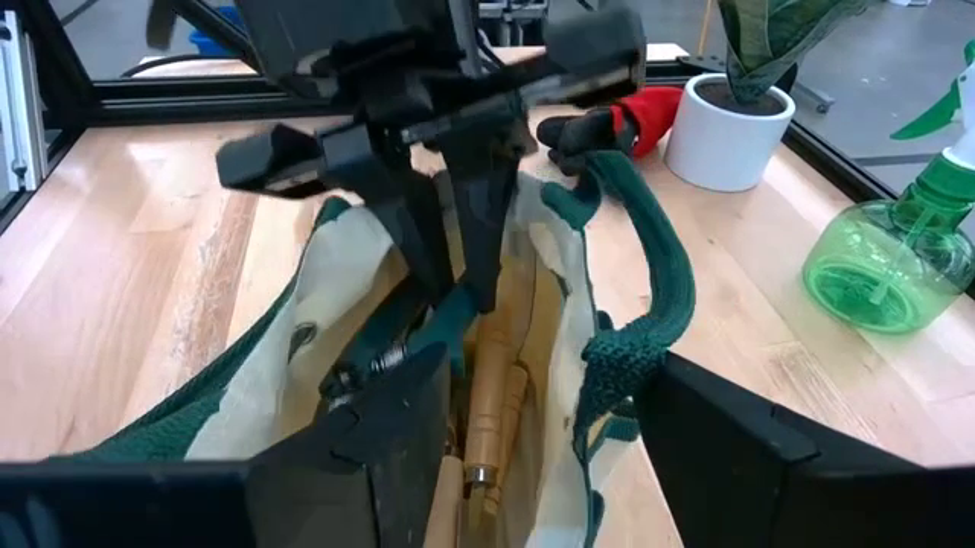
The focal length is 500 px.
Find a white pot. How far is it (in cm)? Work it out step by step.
Pixel: (722, 143)
Opposite edges: (676, 118), (774, 148)
Size in the image = sqrt((774 - 676)^2 + (148 - 118)^2) = 102 px
Real size ≈ 8.9 cm
Distance from the camera = focal length * real size / size in the image = 500 * 8.9 / 102 = 43.6 cm
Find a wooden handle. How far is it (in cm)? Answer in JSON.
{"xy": [512, 411], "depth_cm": 14.3}
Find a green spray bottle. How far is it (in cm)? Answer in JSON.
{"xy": [888, 268], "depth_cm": 32.2}
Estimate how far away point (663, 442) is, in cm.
9.0
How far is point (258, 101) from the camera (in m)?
0.516
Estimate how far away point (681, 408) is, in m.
0.083
